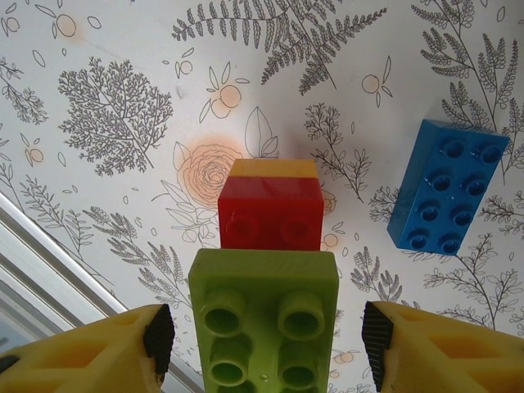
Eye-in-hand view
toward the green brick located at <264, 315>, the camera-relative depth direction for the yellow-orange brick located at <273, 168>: closer
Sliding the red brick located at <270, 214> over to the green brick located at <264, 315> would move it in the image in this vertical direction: down.
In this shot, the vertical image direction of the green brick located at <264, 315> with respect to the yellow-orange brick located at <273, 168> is down.
